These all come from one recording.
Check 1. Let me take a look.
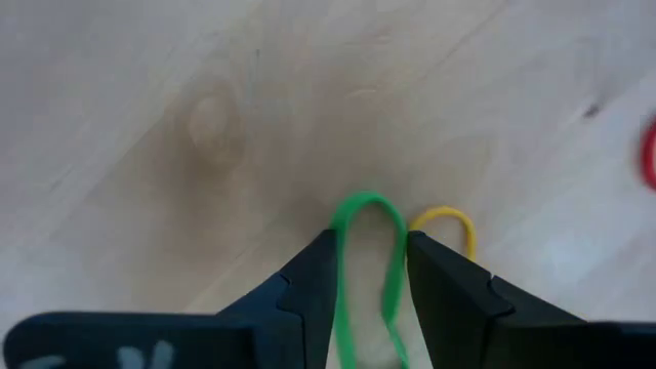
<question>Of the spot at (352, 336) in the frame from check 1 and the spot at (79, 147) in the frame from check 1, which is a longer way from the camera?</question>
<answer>the spot at (352, 336) in the frame from check 1</answer>
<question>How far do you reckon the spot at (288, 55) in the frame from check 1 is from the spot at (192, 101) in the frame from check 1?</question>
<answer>28mm</answer>
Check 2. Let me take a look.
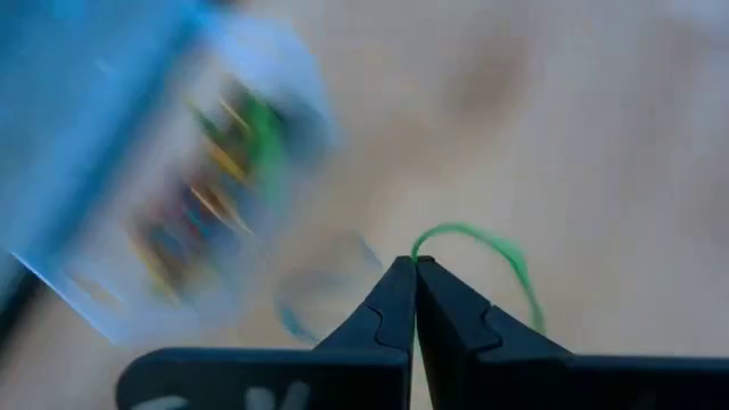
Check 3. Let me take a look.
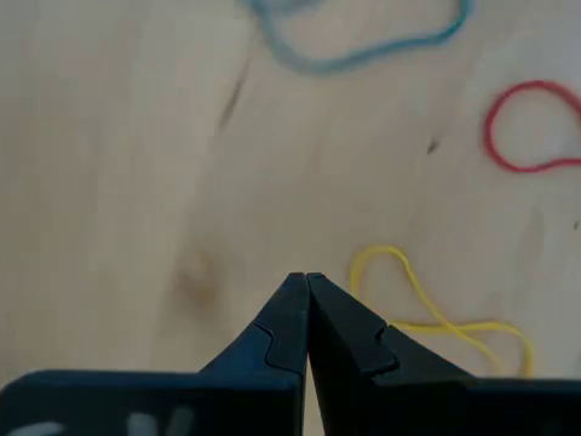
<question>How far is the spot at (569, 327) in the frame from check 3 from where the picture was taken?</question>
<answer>186mm</answer>
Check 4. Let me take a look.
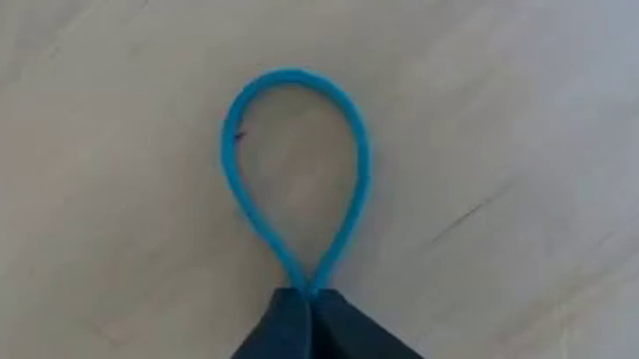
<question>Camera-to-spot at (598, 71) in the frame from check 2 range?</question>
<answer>238mm</answer>
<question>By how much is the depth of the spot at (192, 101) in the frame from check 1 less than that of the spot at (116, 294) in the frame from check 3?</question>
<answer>99mm</answer>
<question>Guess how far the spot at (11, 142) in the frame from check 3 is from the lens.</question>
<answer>175mm</answer>
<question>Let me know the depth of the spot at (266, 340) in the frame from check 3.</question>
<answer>67mm</answer>
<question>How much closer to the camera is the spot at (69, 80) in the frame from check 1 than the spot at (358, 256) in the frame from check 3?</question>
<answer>98mm</answer>
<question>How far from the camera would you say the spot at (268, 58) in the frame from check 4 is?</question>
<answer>96mm</answer>
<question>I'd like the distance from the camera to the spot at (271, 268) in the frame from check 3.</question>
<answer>183mm</answer>
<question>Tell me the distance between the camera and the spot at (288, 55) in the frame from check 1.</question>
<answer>86mm</answer>
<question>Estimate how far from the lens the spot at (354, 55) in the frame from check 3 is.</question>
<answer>169mm</answer>
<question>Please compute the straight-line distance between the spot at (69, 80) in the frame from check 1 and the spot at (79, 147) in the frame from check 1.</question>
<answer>17mm</answer>
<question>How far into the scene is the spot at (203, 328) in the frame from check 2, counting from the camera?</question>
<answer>262mm</answer>
